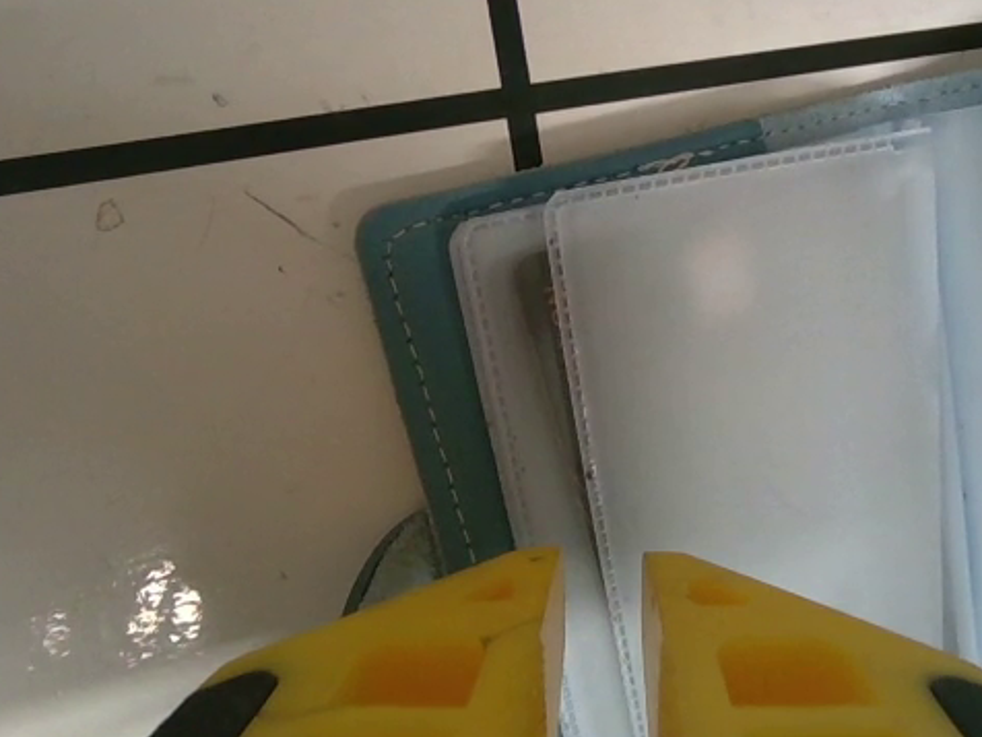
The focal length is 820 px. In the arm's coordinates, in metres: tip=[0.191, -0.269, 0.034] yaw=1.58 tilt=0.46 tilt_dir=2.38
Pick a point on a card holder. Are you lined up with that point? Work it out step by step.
Card holder: pixel (407, 349)
Going straight down, the gripper lands at: (548, 509)
Gap right in the image ≈ -0.018 m
Gap up in the image ≈ 0.024 m
Image right, in the arm's axes = (cos(yaw), sin(yaw)) = (cos(1.58), sin(1.58)) = (-0.009, 1.000)
Image up, in the arm's axes = (-sin(yaw), cos(yaw)) = (-1.000, -0.009)
Move = gap right × image right + gap up × image up = -0.018 × (-0.009, 1.000) + 0.024 × (-1.000, -0.009) = (-0.024, -0.018) m
Goal = tip + move = (0.191, -0.269) + (-0.024, -0.018) = (0.167, -0.287) m
Distance to move = √((-0.024)² + (-0.018)²) = 0.030 m
Lined up (within 0.02 m)? 0.030 ≥ 0.02, so no
